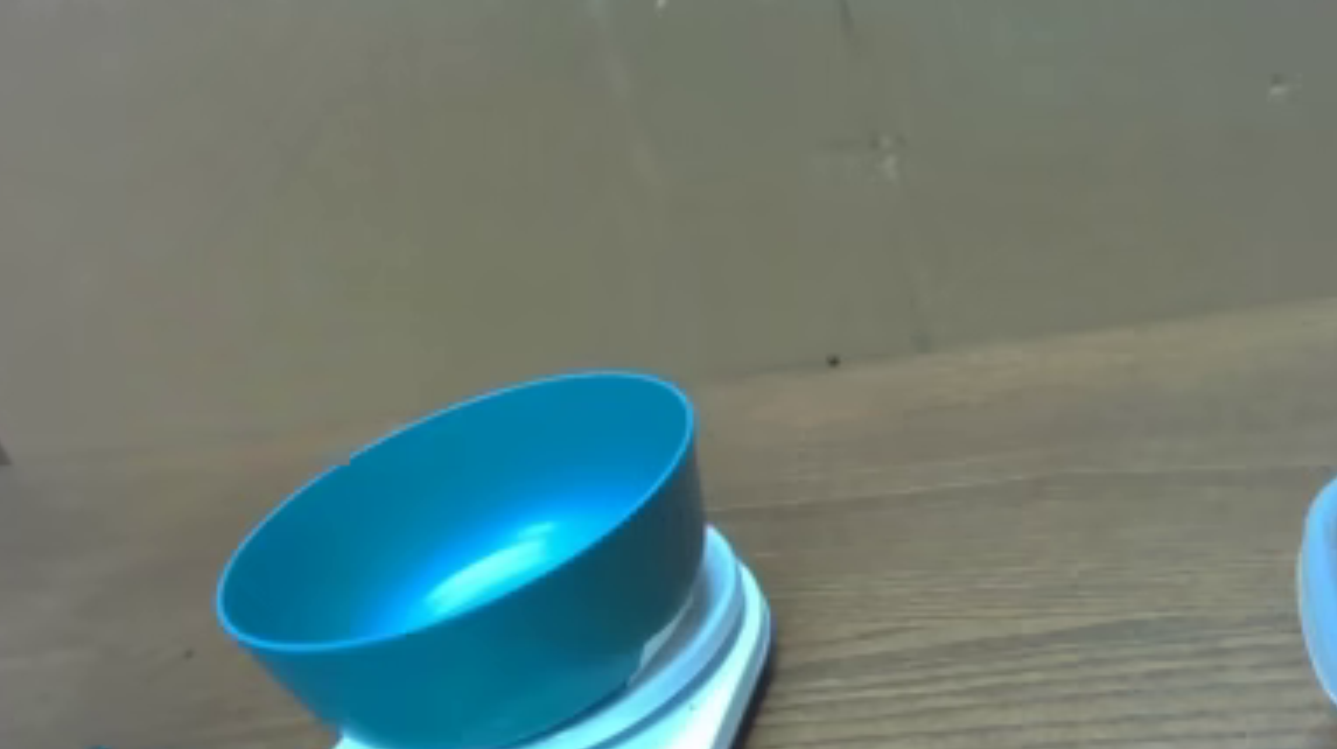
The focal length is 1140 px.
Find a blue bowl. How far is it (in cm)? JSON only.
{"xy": [435, 561], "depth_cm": 45.7}
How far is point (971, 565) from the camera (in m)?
0.449
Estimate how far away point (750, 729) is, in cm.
39.7
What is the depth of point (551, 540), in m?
0.461
